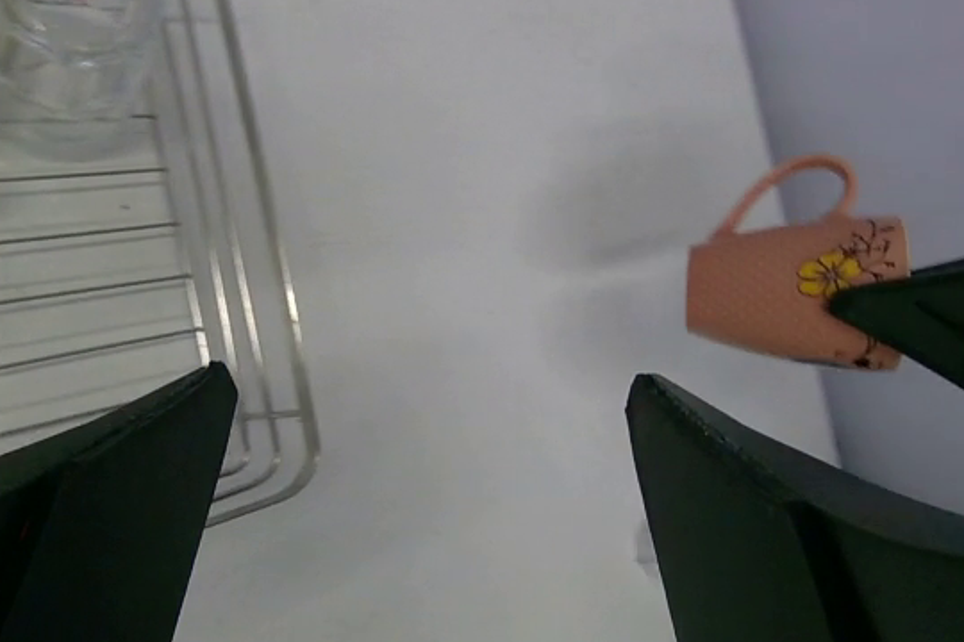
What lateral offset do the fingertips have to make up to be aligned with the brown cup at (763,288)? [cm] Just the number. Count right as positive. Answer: 16
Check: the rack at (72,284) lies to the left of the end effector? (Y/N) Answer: Y
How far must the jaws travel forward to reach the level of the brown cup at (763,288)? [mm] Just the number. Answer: 149
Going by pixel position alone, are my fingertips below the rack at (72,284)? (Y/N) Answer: Y
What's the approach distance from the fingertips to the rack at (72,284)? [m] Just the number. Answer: 0.16
